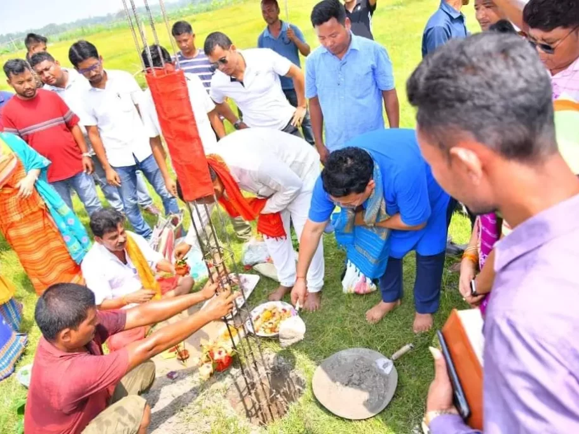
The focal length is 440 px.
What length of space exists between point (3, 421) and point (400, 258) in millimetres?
3465

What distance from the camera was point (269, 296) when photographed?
431 centimetres

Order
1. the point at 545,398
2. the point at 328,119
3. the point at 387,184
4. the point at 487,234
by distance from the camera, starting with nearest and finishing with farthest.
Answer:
1. the point at 545,398
2. the point at 487,234
3. the point at 387,184
4. the point at 328,119

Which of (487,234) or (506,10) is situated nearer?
(487,234)

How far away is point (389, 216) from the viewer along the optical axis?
9.82 feet

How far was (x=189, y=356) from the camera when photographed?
12.8 feet

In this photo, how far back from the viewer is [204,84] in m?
5.72

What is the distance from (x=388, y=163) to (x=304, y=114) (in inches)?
97.4

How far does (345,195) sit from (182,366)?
7.37 feet

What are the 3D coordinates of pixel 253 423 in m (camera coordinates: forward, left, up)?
(3.15, 0.26, -1.48)

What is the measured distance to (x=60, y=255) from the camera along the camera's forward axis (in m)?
4.59

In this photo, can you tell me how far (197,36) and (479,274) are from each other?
16.7 meters

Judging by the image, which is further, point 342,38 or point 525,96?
point 342,38

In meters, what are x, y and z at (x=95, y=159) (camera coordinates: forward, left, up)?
(5.44, 2.41, 0.71)

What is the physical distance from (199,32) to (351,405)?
17.3 meters

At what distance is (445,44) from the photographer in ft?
3.35

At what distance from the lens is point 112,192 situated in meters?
5.41

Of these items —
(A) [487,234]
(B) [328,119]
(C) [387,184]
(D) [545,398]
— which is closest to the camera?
(D) [545,398]

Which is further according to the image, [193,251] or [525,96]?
[193,251]

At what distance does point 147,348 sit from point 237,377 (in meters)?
1.11

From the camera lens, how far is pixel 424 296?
134 inches

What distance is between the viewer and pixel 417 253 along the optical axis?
10.8ft

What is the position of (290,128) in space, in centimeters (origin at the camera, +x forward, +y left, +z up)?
(509, -1, 103)
